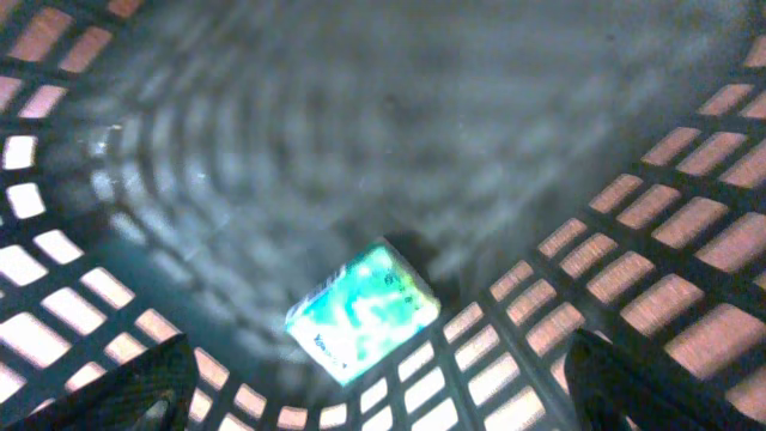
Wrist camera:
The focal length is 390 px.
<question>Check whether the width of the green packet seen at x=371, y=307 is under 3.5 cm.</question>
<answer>No</answer>
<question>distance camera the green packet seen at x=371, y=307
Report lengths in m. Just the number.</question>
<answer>0.216</answer>
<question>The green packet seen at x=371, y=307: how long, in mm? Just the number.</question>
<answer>77</answer>
